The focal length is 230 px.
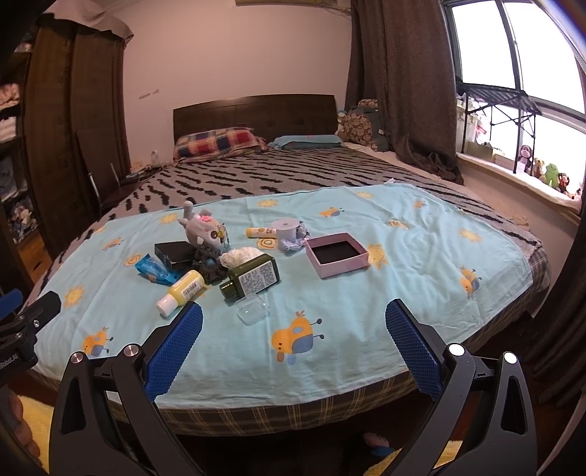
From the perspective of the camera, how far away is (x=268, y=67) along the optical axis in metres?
1.573

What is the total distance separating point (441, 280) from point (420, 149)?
117.9cm

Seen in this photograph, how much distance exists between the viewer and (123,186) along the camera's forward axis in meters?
1.422

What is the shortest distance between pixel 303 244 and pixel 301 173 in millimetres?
605

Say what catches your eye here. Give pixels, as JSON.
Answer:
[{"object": "window", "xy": [512, 47]}]

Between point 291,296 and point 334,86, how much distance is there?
2160 millimetres

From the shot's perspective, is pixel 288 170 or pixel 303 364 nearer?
pixel 303 364

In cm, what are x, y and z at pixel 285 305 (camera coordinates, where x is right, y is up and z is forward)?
(-0.8, -8.0, 27.2)

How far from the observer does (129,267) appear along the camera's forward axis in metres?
0.362

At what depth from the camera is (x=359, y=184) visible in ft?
2.504

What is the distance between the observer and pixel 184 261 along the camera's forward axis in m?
0.337

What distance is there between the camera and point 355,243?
349mm

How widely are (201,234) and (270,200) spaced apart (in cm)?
30.2

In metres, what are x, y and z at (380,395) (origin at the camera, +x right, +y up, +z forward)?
(0.119, -0.207, 0.232)

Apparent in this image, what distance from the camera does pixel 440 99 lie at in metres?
0.850

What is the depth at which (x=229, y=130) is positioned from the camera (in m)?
1.473

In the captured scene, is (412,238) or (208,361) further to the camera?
(412,238)

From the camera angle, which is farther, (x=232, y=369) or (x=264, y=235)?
(x=264, y=235)
